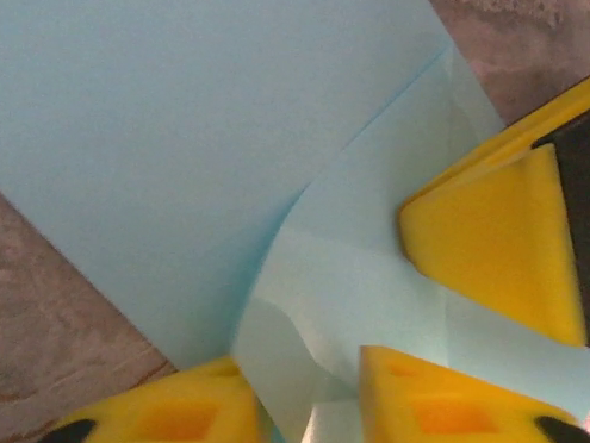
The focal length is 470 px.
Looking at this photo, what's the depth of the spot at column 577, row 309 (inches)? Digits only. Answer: 3.0
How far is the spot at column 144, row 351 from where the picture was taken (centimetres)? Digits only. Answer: 8.7
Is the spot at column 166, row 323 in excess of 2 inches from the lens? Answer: Yes
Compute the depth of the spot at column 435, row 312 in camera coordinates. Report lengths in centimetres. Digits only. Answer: 11.5
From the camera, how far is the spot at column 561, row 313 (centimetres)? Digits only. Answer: 7.7
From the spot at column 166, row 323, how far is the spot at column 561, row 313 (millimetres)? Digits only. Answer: 70
